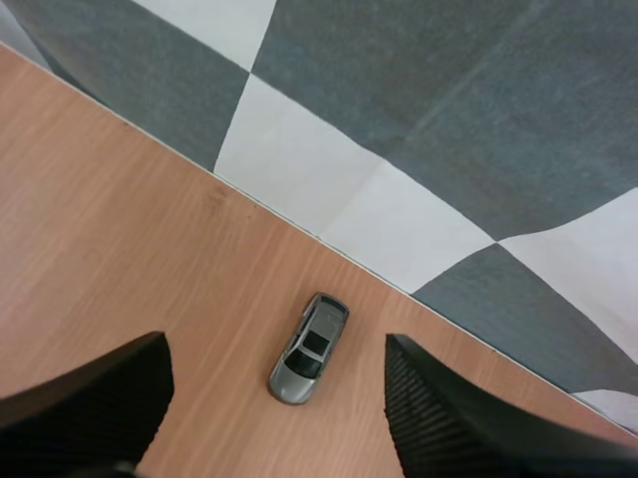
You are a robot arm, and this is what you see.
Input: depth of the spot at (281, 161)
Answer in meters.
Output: About 0.221 m.
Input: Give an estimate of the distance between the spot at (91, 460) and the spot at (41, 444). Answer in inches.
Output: Best guess: 0.7 in.
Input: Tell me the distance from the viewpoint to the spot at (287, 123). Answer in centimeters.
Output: The spot at (287, 123) sits about 20.1 cm away.
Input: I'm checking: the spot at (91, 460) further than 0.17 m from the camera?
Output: no
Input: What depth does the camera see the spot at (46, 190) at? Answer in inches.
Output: Around 8.3 in.
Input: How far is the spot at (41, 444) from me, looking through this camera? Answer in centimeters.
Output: It's roughly 6.4 cm from the lens.
